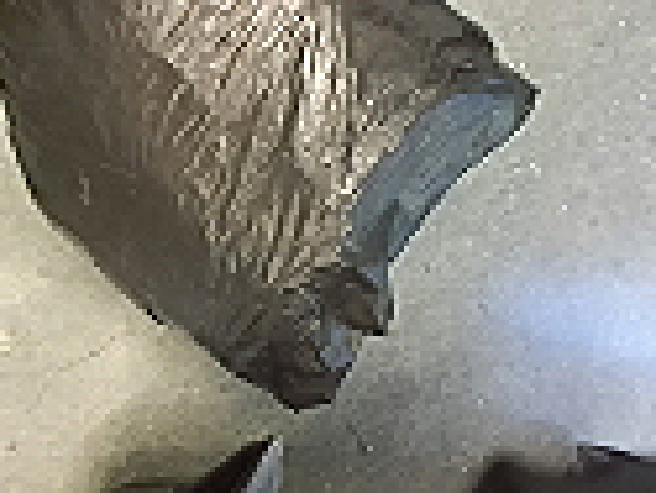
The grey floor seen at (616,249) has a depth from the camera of 68 centimeters.
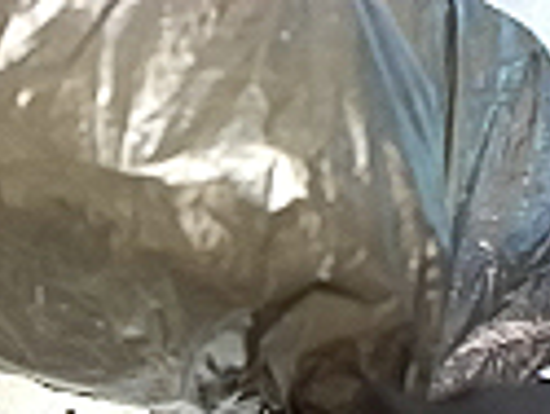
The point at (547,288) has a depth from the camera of 15 centimeters.
